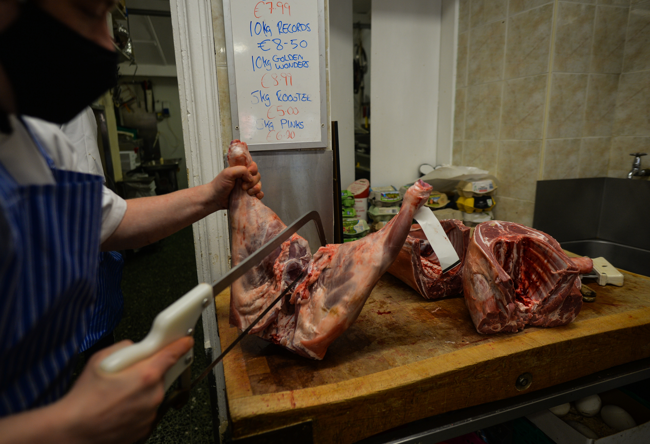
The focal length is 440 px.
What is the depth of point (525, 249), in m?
1.04
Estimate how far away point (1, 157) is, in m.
0.51
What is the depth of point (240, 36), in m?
1.27
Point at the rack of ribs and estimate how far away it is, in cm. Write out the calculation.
Position in the image: (520, 279)
Endpoints: (465, 261), (581, 299)
Span in the image = sqrt((581 - 465)**2 + (299 - 261)**2) = 122 px
Physical span ~ 27.0 cm
Distance = focal length * physical span / span in the image = 440 * 27.0 / 122 = 97.4 cm
